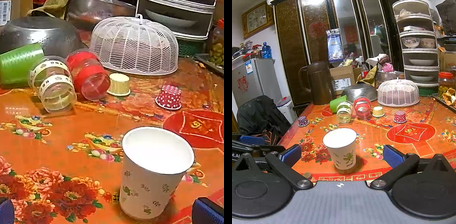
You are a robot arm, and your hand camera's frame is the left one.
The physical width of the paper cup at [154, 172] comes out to 6.0 cm.
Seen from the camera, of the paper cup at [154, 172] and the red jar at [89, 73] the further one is the red jar.
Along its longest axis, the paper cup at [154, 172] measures 9.6 cm.
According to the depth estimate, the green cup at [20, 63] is 48.5 cm from the camera.
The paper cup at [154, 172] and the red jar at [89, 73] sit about 27.1 cm from each other.
